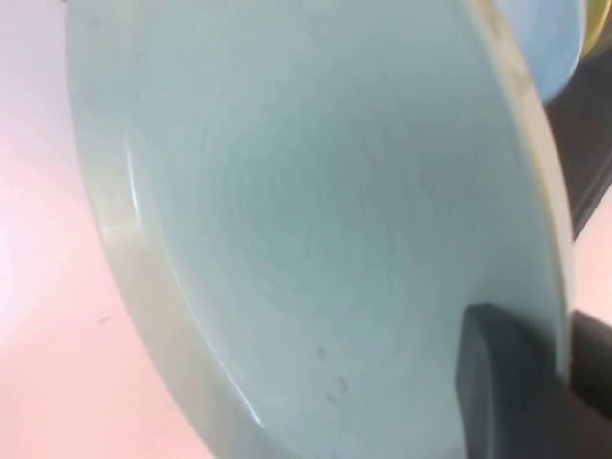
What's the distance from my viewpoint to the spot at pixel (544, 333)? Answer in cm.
10.4 cm

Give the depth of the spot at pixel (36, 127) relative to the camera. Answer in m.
0.500 m

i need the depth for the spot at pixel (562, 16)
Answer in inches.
12.3 in

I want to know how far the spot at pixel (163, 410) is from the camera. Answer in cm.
40.0 cm

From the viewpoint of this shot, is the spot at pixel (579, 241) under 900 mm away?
Yes

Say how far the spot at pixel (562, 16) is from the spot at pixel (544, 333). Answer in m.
0.266 m

